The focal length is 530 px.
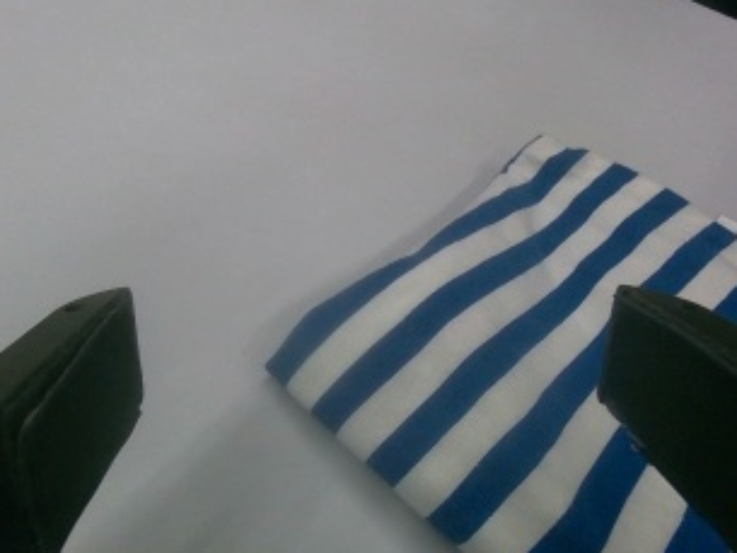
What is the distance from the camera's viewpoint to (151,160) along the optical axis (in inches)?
7.42

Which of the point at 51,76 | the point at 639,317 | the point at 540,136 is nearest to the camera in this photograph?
the point at 639,317

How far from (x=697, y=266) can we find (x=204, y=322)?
179 mm

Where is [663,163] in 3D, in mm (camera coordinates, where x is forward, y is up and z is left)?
(257, 53, -136)

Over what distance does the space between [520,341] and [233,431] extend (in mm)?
92

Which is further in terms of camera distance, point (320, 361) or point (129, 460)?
point (320, 361)

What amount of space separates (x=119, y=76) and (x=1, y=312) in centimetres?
12.2

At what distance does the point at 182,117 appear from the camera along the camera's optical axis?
0.207 metres

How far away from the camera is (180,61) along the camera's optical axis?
9.02 inches

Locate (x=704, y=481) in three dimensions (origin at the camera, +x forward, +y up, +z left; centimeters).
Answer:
(7.4, -2.8, -4.5)

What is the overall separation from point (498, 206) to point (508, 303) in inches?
1.83

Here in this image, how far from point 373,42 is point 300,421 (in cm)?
20.9

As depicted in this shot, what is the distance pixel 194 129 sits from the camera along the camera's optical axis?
8.02 inches

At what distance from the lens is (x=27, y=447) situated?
0.058 meters

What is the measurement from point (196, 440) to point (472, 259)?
0.106 m

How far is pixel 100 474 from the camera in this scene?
0.075 m

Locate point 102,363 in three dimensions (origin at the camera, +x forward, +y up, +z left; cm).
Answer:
(7.7, -1.3, 4.1)

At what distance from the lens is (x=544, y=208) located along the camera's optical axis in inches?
8.33

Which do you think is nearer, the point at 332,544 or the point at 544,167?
the point at 332,544

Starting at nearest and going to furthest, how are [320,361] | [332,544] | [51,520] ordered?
1. [51,520]
2. [332,544]
3. [320,361]

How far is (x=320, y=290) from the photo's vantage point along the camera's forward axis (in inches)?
6.64

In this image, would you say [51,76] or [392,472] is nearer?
[392,472]

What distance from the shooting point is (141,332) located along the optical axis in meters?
0.147
